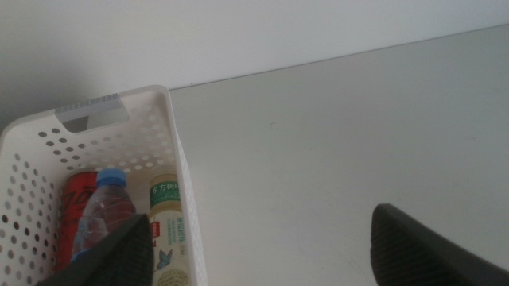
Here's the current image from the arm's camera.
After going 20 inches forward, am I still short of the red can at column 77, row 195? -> no
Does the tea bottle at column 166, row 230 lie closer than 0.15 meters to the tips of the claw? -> no
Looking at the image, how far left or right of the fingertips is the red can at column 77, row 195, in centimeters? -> left 20.5 centimeters
